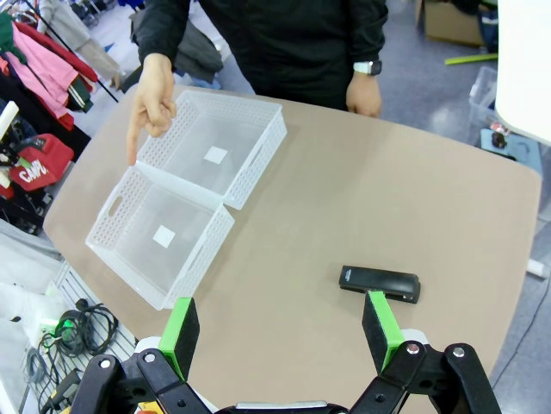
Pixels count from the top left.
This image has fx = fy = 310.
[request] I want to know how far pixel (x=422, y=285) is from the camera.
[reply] Depth: 425 millimeters.
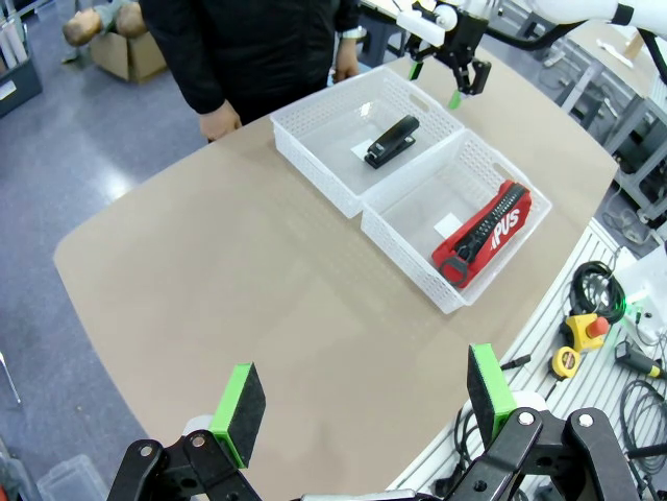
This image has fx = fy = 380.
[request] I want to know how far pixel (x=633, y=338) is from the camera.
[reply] Depth: 725 millimeters.
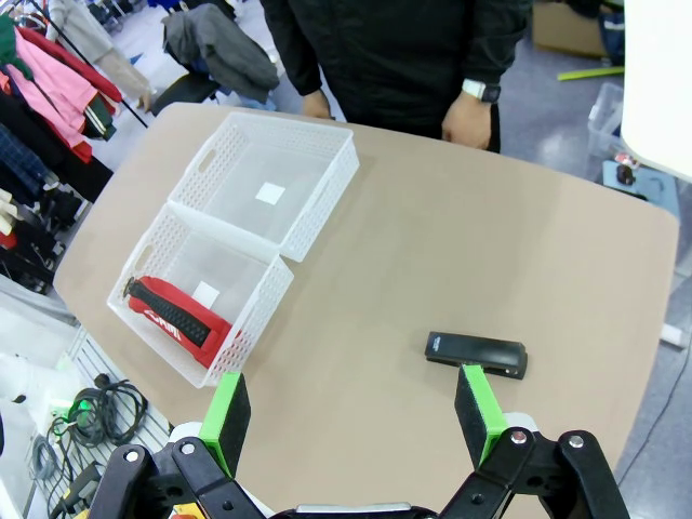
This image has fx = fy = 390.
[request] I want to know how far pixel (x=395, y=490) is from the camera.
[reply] Depth: 411 millimeters.
